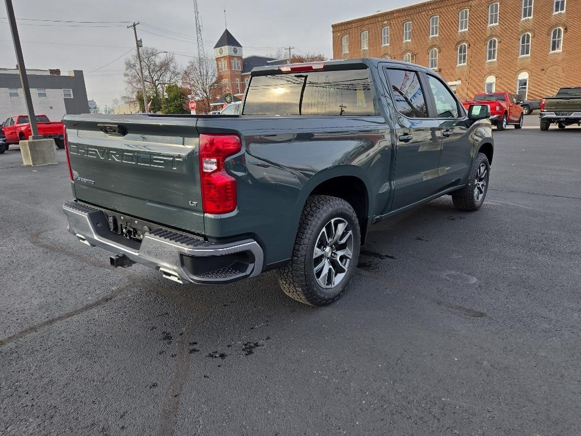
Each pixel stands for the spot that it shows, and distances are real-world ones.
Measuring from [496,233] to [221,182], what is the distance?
395 cm

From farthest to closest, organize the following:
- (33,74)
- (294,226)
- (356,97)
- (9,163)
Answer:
1. (33,74)
2. (9,163)
3. (356,97)
4. (294,226)

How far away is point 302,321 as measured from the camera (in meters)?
3.13

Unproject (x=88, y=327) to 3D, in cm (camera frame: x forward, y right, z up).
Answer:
(308, -150, -81)

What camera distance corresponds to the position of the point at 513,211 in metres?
6.07

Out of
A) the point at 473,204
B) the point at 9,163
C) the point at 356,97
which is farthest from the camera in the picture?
the point at 9,163

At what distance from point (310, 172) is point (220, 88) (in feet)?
198

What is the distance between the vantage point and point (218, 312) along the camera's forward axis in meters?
3.29

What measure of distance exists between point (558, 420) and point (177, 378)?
81.1 inches

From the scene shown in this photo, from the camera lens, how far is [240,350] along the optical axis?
9.12 ft

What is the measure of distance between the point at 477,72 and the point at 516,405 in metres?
49.8

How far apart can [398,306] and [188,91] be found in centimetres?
5873

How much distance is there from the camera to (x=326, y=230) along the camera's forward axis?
326 cm

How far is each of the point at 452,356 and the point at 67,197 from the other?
743 centimetres

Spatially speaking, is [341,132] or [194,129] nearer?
[194,129]

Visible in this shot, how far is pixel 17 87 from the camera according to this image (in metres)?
47.8

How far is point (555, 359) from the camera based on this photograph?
258cm

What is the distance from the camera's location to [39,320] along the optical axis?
319cm

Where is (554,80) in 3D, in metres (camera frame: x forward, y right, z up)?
(40.62, 25.76, 13.44)

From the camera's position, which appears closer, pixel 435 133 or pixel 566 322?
pixel 566 322

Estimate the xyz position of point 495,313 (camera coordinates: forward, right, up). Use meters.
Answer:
(3.16, 1.55, -0.72)

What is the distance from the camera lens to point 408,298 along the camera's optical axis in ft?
11.3

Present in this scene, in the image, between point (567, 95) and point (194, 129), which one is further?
point (567, 95)
